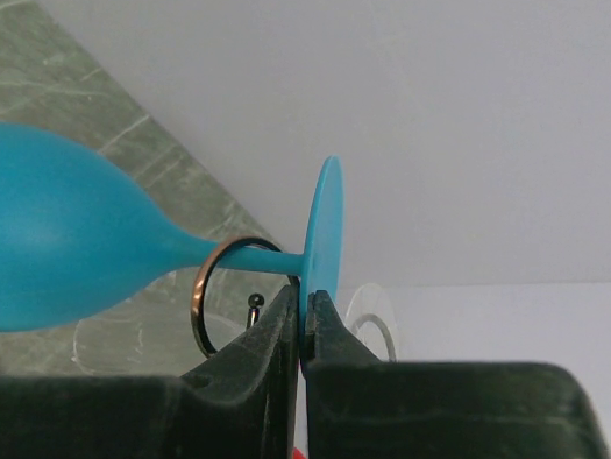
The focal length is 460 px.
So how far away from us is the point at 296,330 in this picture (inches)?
4.3in.

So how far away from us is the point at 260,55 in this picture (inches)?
16.7in.

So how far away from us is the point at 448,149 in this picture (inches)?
17.7in.

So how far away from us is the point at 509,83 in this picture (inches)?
14.6in.

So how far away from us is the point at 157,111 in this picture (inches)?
20.8in.

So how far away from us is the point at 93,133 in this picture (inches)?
18.8in.

